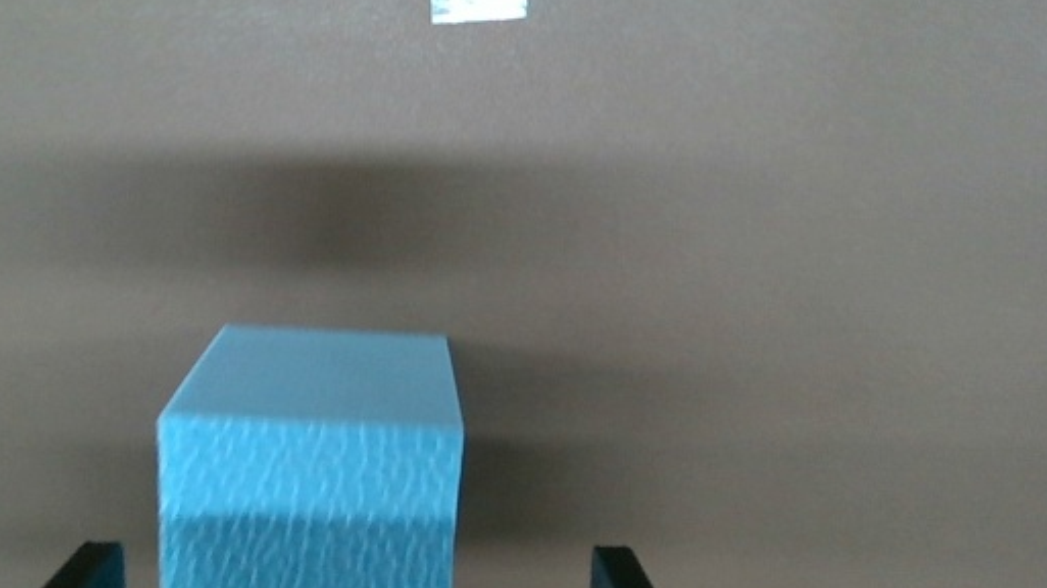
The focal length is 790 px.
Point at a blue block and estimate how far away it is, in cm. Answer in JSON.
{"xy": [311, 446], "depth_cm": 15.4}
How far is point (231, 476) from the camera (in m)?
0.153
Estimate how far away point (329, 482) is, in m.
0.155
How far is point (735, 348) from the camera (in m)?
0.214
